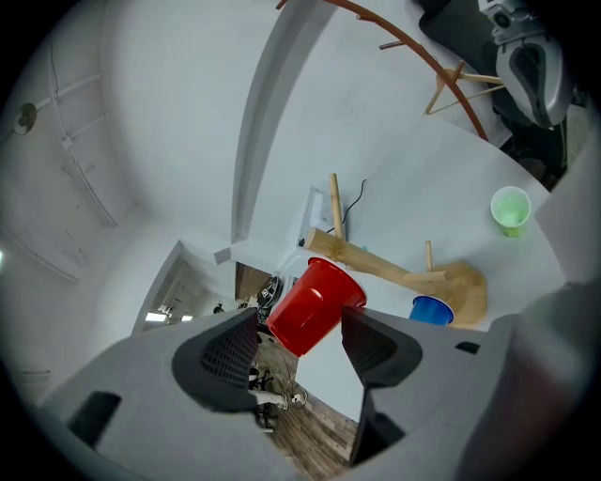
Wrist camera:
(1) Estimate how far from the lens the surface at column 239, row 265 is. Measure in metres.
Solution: 2.72 m
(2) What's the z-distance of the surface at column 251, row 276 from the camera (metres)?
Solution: 3.12 m
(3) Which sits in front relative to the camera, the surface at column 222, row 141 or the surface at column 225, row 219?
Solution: the surface at column 222, row 141
